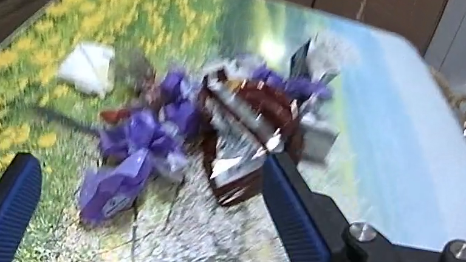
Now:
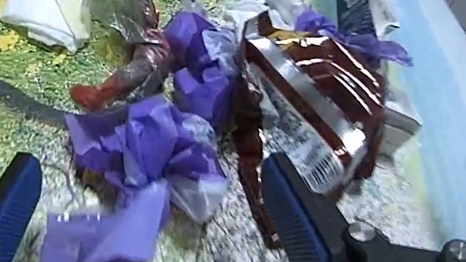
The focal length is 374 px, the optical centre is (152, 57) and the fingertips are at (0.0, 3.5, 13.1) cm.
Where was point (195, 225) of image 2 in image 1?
[172, 189]
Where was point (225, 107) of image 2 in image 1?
[194, 126]
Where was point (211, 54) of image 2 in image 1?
[184, 94]
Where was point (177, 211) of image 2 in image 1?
[156, 173]
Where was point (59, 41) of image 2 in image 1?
[94, 90]
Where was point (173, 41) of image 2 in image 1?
[164, 88]
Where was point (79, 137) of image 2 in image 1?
[105, 140]
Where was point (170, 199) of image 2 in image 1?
[152, 164]
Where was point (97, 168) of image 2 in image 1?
[114, 154]
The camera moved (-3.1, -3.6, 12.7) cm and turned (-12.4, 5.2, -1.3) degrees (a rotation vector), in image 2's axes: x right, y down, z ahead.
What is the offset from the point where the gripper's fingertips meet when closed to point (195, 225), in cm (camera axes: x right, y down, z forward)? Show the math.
In image 1: (172, 189)
Lens distortion: significant, but it mostly cancels in the depth
Corrected for the turn = (172, 189) rotated by (12.4, -5.2, 1.3) degrees = (136, 103)
Shift in y = 103 − 225 = -122 px
Pixels from centre = 103 − 57 = 46 px
Depth = (focal length × move down − pixels from centre × move ahead) / shift = (374 × (-3.6) − 46 × 12.7) / (-122) = (-1346.4 − 584.2) / (-122) = -1930.6 / (-122) = 15.8 cm
Right of the camera ≈ 2.0 cm
Down from the camera ≈ 7.7 cm
Offset = (right, down, depth) − fingertips = (2.0, 7.7, 15.8) − (0.0, 3.5, 13.1) = (2.0, 4.2, 2.7) cm
Between the fingers? no
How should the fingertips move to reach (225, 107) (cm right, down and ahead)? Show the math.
In image 1: (194, 126)
Lens distortion: small
Corrected for the turn = (194, 126) rotated by (12.4, -5.2, 1.3) degrees = (159, 45)
Shift in x = 159 − 225 = -66 px
Pixels from centre = 159 − 152 = 7 px
Depth = (focal length × move right − pixels from centre × move ahead) / shift = (374 × (-3.1) − 7 × 12.7) / (-66) = (-1159.4 − 88.9) / (-66) = -1248.3 / (-66) = 18.9 cm
Right of the camera = (x − centre x) × depth / focal length = (225 − 152) × 18.9 / 374 = 3.7 cm
Down from the camera = (y − centre y) × depth / focal length = (107 − 57) × 18.9 / 374 = 2.5 cm
Offset = (right, down, depth) − fingertips = (3.7, 2.5, 18.9) − (0.0, 3.5, 13.1) = (3.7, -1.0, 5.8) cm
Between the fingers? no
